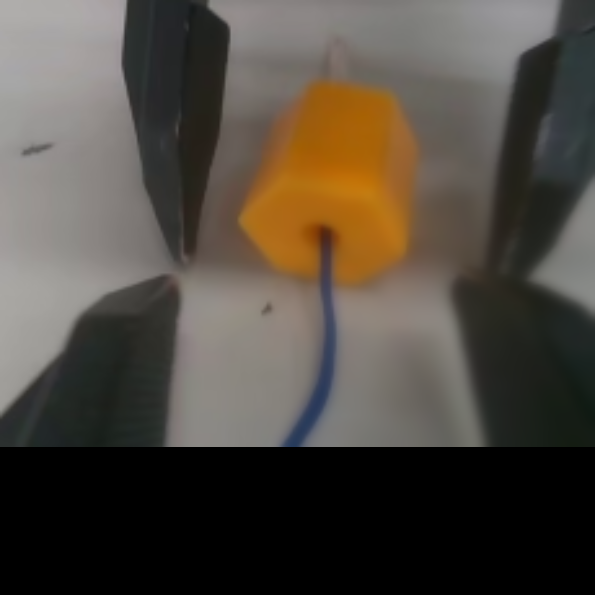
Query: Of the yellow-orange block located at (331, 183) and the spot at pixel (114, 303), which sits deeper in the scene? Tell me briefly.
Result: The yellow-orange block located at (331, 183) is farther.
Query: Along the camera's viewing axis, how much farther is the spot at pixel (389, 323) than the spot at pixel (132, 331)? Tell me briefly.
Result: Approximately 4.5 cm.
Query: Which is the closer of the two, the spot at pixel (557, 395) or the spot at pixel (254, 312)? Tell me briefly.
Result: That would be the spot at pixel (557, 395).
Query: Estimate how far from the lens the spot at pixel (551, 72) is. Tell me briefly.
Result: Estimated at 10.2 cm.
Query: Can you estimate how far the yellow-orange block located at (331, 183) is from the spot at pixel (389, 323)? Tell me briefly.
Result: I get 3.2 cm.
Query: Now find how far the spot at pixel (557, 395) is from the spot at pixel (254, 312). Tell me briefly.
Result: About 6.3 cm apart.
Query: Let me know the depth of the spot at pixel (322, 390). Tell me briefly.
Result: 10.8 cm or so.
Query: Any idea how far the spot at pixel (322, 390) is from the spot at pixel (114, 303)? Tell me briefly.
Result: Looks like 4.5 cm.
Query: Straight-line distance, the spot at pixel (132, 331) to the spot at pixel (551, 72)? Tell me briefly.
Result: I get 7.8 cm.
